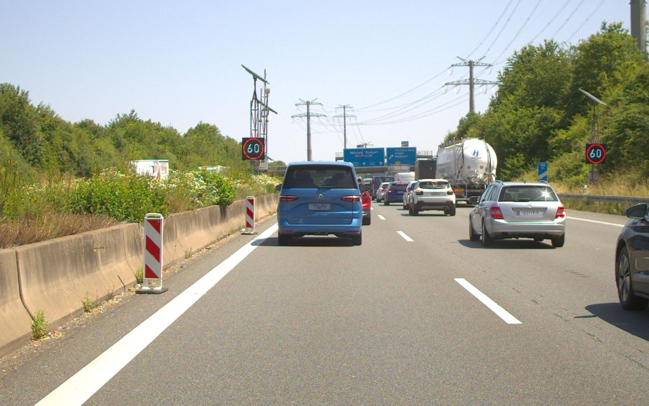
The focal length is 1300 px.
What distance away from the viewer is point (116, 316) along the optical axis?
13.9 m

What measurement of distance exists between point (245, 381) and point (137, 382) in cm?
80

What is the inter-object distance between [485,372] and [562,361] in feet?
3.25

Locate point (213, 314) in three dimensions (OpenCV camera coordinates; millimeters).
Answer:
(-1215, 1212, 14160)

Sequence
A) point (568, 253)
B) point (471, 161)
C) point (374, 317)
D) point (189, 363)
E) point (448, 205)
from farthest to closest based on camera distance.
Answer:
1. point (471, 161)
2. point (448, 205)
3. point (568, 253)
4. point (374, 317)
5. point (189, 363)

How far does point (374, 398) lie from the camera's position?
352 inches

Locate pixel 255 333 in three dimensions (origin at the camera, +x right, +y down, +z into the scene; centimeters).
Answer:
(-67, 126, 1263)

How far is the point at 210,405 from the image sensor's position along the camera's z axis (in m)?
8.62

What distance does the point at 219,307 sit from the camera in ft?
49.0

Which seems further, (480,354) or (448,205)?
(448,205)

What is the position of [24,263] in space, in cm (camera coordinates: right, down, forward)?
(-276, 55, 1190)

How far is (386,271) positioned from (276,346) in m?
8.97

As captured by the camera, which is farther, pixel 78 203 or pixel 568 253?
pixel 568 253

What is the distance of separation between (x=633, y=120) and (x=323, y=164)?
173 ft

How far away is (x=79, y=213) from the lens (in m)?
17.3

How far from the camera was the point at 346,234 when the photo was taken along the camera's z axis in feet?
95.5

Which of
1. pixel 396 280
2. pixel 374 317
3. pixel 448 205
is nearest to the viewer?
pixel 374 317

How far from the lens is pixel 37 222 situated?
1318 centimetres

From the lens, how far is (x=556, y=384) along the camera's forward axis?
9535mm

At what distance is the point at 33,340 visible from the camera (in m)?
11.4

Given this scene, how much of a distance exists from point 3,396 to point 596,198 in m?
58.5

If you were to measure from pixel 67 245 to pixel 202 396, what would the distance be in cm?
522

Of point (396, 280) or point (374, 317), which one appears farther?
point (396, 280)
